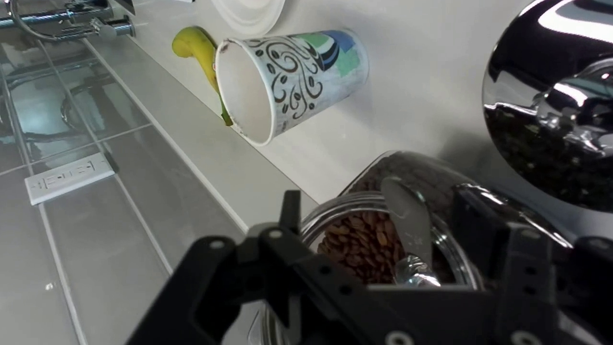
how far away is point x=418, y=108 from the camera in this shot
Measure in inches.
It's 11.4 in away.

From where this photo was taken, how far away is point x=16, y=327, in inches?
Its depth is about 14.4 in.

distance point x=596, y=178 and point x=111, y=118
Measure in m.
My estimate is 0.725 m.

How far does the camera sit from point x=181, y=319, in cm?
Maybe 8.2 cm.

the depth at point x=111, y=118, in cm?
It's about 67.5 cm away.

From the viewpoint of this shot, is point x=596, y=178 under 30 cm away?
Yep.

